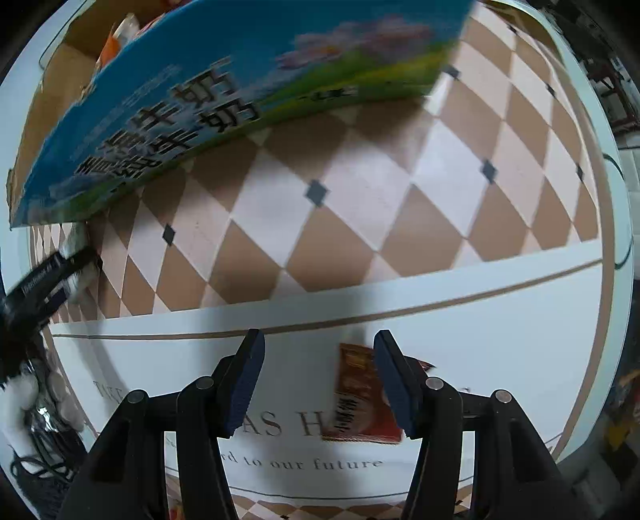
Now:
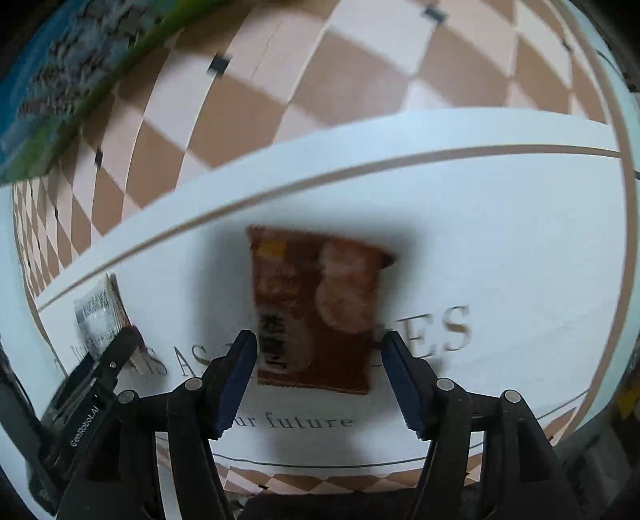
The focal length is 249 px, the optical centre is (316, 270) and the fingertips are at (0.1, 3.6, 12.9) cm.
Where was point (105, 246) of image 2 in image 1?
[172, 319]
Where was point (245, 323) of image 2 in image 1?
[324, 403]
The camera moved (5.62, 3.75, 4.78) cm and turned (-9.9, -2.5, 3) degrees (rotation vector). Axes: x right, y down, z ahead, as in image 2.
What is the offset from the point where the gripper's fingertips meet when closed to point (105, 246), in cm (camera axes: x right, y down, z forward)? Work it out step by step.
Same point in image 1: (172, 319)
Lens distortion: too large to triangulate
Depth by eye ≈ 14.6 cm
Right of the camera ≈ -17.1 cm
Down from the camera ≈ -2.0 cm
Offset = (right, down, depth) - fingertips = (-17.1, -2.0, 14.6) - (0.1, 3.6, 12.9) = (-17.2, -5.6, 1.7) cm
Between the fingers? no
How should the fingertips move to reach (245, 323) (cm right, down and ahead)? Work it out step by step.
Same point in image 1: (324, 403)
Lens distortion: significant, but it mostly cancels in the depth
Without the rotation = (324, 403) rotated by (9.9, 2.5, -3) degrees = (339, 351)
Parallax in x = 339 - 245 = 94 px
Pixels from centre = 339 - 316 = 23 px
Depth = (focal length × move right - pixels from centre × move ahead) / parallax = (249 × 5.62 - 23 × 4.78) / 94 = (1399.38 - 109.94) / 94 = 1289.44 / 94 = 13.7 cm
Right of the camera ≈ -4.1 cm
Down from the camera ≈ 3.1 cm
Offset = (right, down, depth) - fingertips = (-4.1, 3.1, 13.7) - (0.1, 3.6, 12.9) = (-4.2, -0.5, 0.8) cm
Between the fingers? maybe
